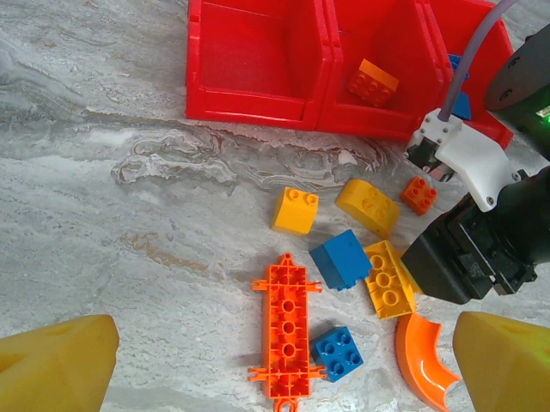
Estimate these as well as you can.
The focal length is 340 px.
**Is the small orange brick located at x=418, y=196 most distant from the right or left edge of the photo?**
Left.

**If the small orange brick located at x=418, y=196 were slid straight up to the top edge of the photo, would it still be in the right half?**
Yes.

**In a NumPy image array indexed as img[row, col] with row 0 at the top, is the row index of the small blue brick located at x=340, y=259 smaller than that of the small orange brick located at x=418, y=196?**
No.

